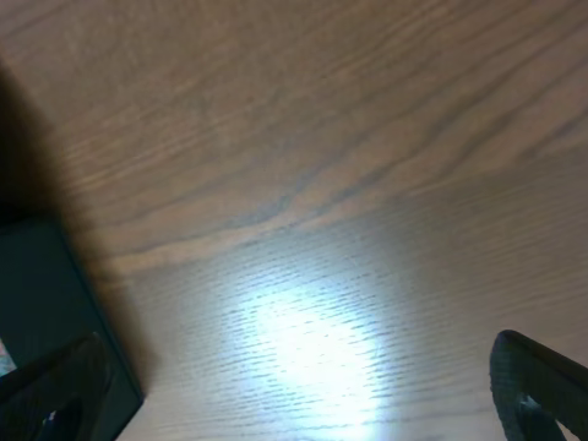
Along the viewing direction, how far away is the point at 70,227? Round it. Say it as you would aloud.

Twelve inches.

From this vantage point, how far off is the point at 227,229? Round it. Say it as you would aloud.

Eleven inches.

Give me the direct distance from the point at 332,406 to the point at 414,235. Round it. Say it as you would aloud.

Six inches.

What distance separates the point at 152,163 from the camera? Round it. Say it as you would aloud.

Eleven inches.

Find the distance between the point at 414,235 and the camera. Round it. Say it as you would aloud.

Ten inches.

What depth would a depth sensor at the camera report for the point at 332,406? Round it. Say it as you would aloud.

Twelve inches.

what depth is the point at 339,216 at
Round it. Say it as you would aloud.

Ten inches.

In the actual world, the point at 152,163 is how far from the point at 227,229? Round it. Say it as you would aloud.

Three inches.

